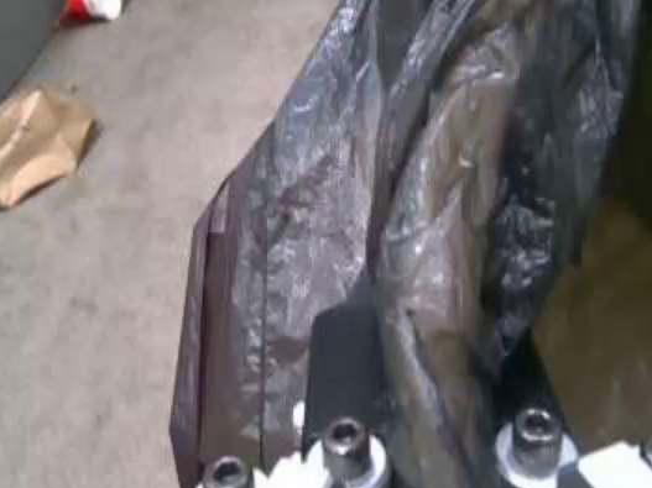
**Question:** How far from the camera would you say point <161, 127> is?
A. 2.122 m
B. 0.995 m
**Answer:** B. 0.995 m

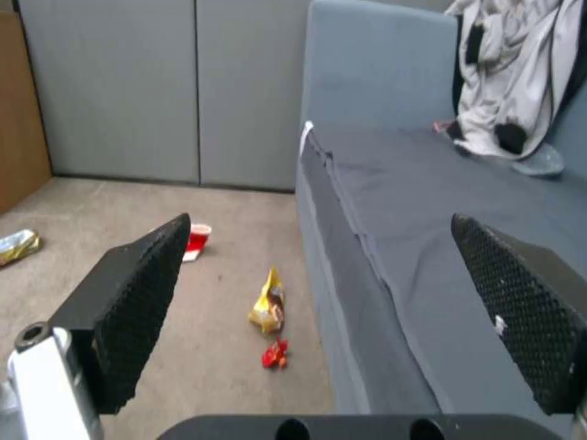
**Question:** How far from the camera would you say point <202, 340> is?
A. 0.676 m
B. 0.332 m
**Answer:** A. 0.676 m

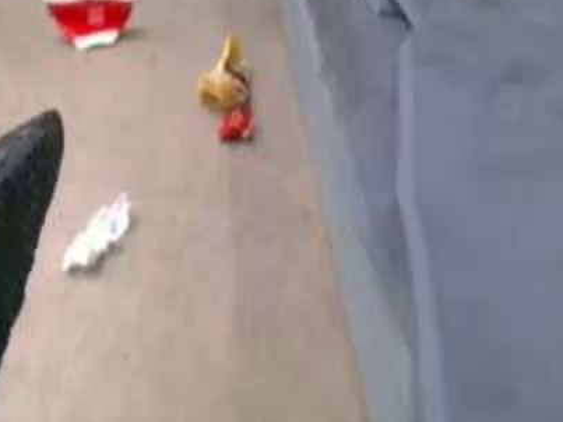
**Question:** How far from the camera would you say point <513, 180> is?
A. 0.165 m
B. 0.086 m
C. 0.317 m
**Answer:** C. 0.317 m

